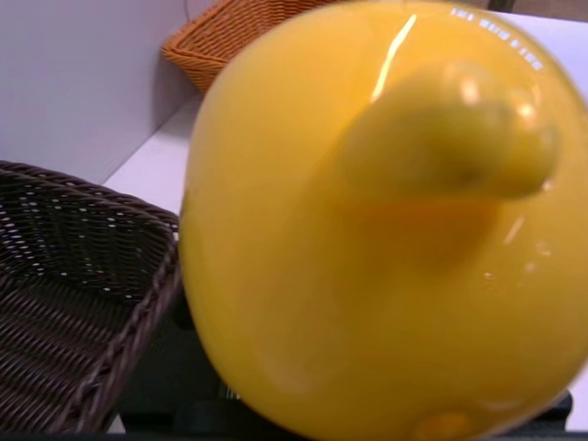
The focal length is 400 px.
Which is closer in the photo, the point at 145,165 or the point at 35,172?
the point at 35,172

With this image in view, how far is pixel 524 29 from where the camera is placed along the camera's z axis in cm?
64.8

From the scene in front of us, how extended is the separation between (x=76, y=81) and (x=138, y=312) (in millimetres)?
253

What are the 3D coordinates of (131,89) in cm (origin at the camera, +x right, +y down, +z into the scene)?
(-17.5, -14.1, 42.0)

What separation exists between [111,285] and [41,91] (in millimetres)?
174

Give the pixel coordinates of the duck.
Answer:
[398, 232]

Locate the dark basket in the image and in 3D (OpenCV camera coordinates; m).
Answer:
(13, 263), at (-0.230, 0.035, 0.312)

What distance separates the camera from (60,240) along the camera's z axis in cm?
29.1

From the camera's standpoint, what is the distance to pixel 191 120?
48.9 cm

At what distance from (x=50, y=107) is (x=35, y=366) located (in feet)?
0.70

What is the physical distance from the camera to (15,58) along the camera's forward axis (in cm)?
29.2

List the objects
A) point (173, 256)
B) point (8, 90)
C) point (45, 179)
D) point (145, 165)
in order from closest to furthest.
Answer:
point (173, 256) → point (45, 179) → point (8, 90) → point (145, 165)

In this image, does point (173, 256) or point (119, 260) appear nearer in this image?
point (173, 256)

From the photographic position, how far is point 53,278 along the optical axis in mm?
321

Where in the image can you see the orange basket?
[233, 31]

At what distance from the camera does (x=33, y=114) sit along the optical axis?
319 mm

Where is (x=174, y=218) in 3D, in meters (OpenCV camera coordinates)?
(-0.076, -0.001, 0.247)

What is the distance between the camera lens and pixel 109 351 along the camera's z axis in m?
0.19

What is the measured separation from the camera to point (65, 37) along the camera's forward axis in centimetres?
32.8

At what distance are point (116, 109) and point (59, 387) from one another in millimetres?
272
